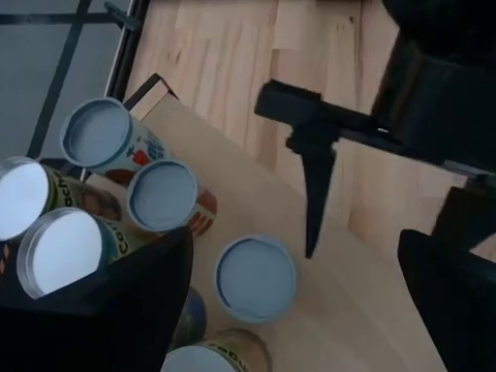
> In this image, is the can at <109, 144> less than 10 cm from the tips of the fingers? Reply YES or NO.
NO
